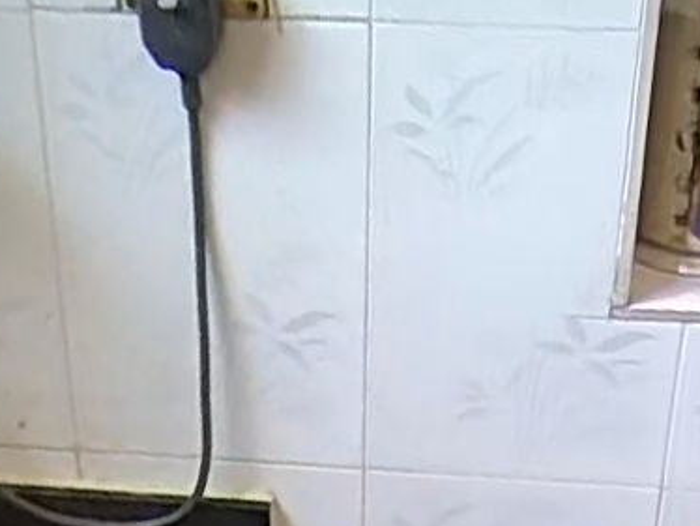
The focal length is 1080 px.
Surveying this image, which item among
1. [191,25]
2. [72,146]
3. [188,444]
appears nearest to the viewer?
[191,25]

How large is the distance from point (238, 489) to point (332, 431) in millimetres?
82

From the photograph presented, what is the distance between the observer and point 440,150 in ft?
2.162

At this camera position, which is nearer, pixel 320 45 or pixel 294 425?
pixel 320 45

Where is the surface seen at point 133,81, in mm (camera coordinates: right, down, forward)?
(-127, -107, 645)

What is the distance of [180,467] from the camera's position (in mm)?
740

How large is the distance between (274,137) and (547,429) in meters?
0.261

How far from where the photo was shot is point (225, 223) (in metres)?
0.677

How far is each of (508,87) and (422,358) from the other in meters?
0.188

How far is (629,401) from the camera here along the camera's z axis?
0.693 metres

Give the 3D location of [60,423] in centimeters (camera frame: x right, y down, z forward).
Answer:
(-19.9, 11.1, 75.2)

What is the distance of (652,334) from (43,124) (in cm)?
39.7

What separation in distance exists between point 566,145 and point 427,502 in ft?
0.854

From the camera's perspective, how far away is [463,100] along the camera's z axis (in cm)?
63.0

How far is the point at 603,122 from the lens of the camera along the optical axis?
2.085 ft

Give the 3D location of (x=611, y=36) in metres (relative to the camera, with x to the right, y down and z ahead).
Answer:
(0.147, -0.128, 0.604)

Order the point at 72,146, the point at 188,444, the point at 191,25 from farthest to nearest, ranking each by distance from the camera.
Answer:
the point at 188,444 → the point at 72,146 → the point at 191,25

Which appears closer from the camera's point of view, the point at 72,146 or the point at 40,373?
the point at 72,146

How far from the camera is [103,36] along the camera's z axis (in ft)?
2.111

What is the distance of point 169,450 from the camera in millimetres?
741

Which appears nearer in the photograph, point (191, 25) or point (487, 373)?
point (191, 25)

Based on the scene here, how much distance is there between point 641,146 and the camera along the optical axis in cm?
66.3

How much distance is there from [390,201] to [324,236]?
46 millimetres
